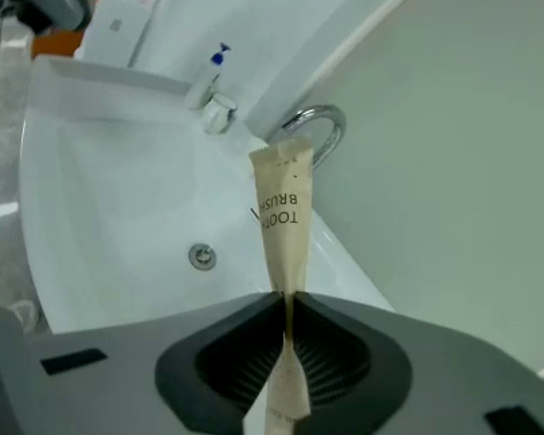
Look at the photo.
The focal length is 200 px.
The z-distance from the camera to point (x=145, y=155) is 0.431 meters.
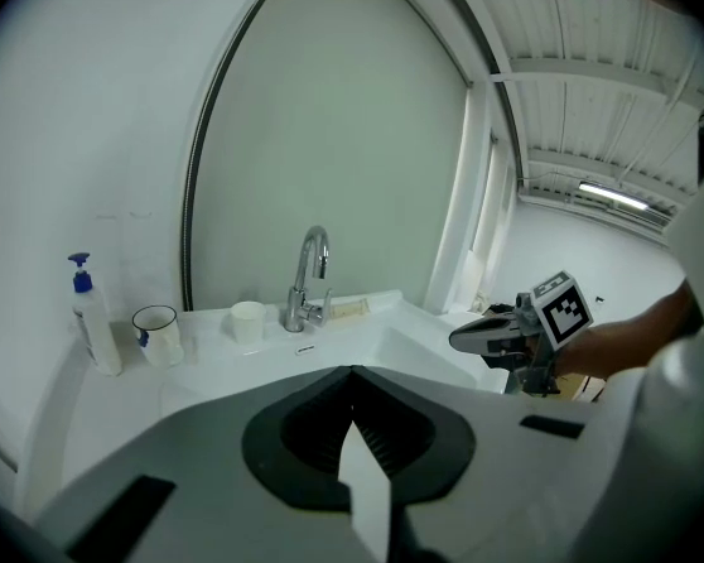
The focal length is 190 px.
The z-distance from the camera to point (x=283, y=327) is 0.445 meters.
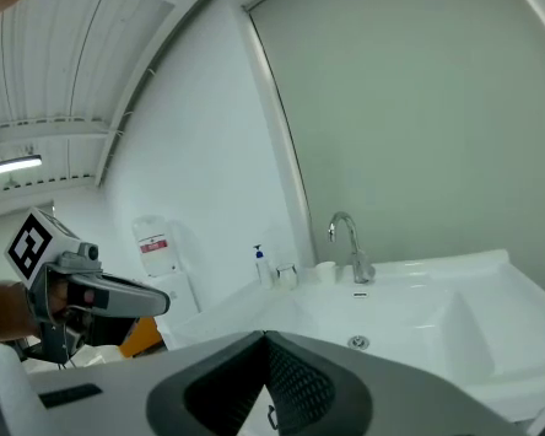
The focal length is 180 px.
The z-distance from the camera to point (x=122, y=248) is 2.510 meters.
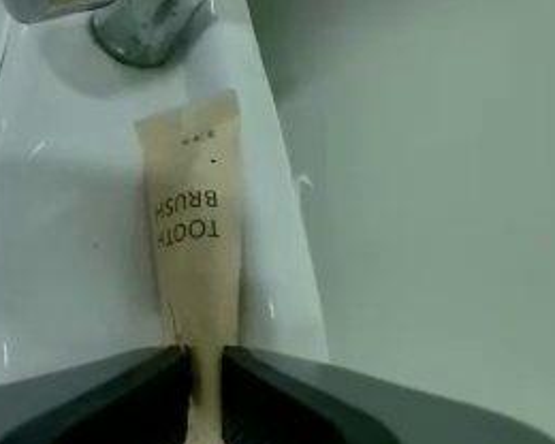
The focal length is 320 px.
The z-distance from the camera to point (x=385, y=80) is 0.271 meters.
